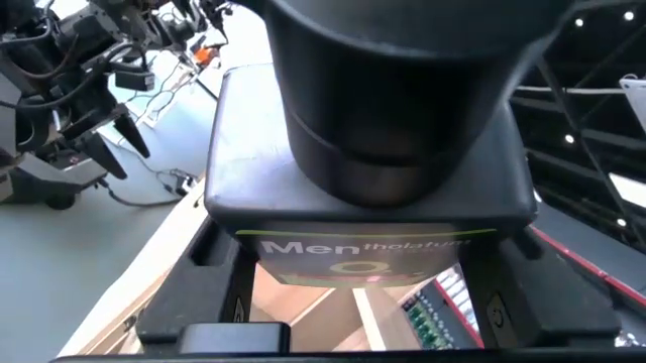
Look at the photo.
What is the true 3D distance from pixel column 87, row 274 to pixel column 323, row 324?
[1] 1.66 m
[2] 0.69 m
[3] 1.07 m
Answer: [3]
How much more remote from the camera is pixel column 42, row 246 than pixel column 24, row 347?
[1] 0.27 m
[2] 1.32 m
[3] 0.78 m
[4] 0.46 m
Answer: [1]
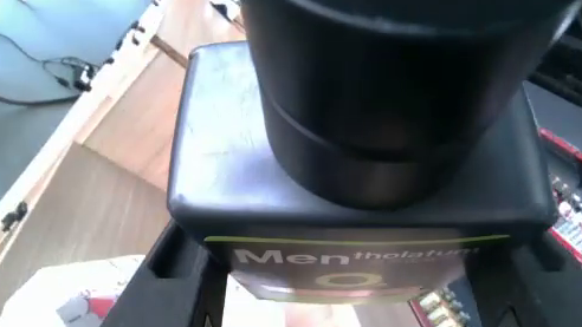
What is the true 3D distance from pixel column 502, row 265 to pixel column 144, row 66?
[1] 0.73 m
[2] 1.67 m
[3] 1.10 m
Answer: [1]
How much more remote from the camera is pixel column 144, row 66 than pixel column 368, row 227?
[1] 0.36 m
[2] 0.64 m
Answer: [2]
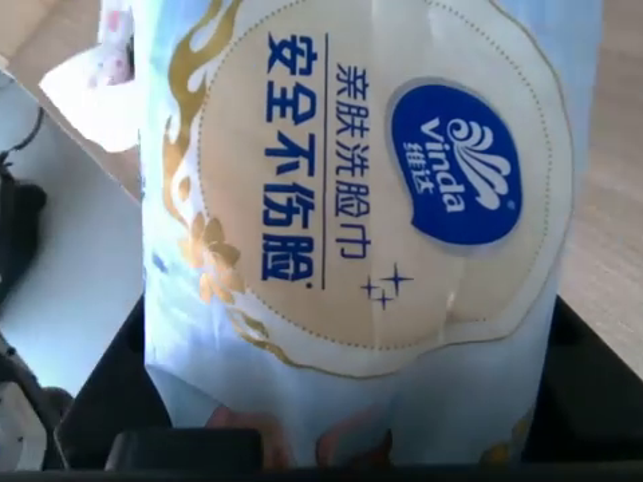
What is the true 3D distance from pixel column 67, row 197 to pixel column 94, row 210?
[1] 0.19 m
[2] 0.34 m
Answer: [1]
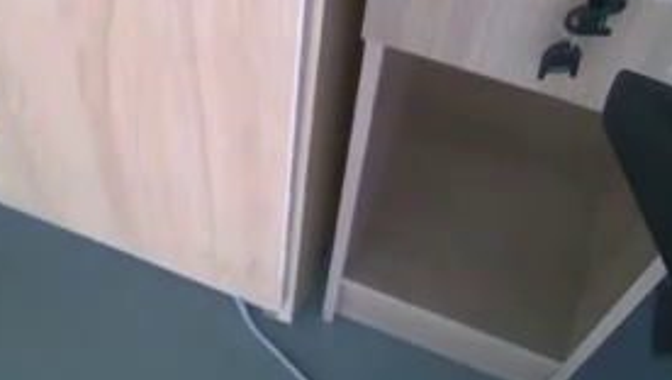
What is the true 3D distance from pixel column 478, row 179 to pixel column 188, row 288?
[1] 0.39 m
[2] 0.24 m
Answer: [1]
